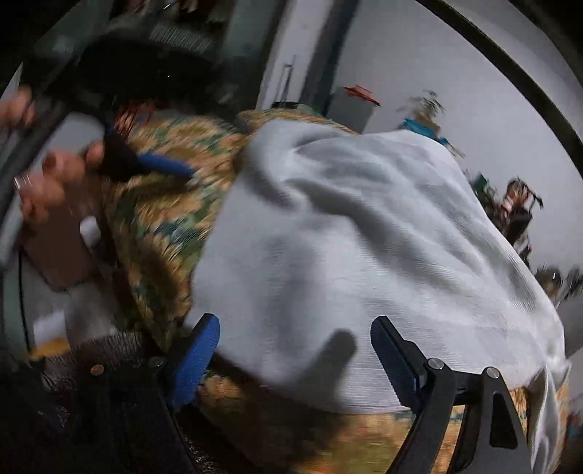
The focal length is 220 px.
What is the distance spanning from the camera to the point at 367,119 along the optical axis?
2295 millimetres

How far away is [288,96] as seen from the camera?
2.264m

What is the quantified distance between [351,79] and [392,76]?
0.551 meters

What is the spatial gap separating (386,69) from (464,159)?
136.2cm

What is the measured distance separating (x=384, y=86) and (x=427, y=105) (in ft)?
1.819

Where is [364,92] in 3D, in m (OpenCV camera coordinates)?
(0.855, -1.912, 2.092)

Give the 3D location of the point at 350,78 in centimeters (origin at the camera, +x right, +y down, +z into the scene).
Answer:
(70.0, -214.5, 209.7)

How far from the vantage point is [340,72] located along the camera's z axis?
6.911ft

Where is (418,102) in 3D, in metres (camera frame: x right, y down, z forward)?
(1.390, -1.657, 1.783)

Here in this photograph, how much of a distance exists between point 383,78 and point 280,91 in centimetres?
124.6

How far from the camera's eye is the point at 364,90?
206.8 cm

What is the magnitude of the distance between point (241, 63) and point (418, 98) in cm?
194.1

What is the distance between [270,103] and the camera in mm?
2180

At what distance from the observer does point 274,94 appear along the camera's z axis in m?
2.101

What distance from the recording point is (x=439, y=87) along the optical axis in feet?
4.974

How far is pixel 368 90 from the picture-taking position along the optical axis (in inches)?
81.31

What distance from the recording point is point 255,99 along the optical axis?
2.051 meters
